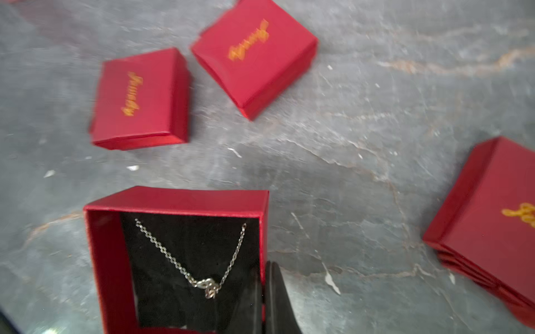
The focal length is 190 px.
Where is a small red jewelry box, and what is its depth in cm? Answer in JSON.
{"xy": [129, 302], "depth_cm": 10.1}
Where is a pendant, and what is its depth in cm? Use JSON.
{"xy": [207, 284], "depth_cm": 9.8}
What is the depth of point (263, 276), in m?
0.082
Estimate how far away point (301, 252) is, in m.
0.158
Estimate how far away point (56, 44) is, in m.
0.272
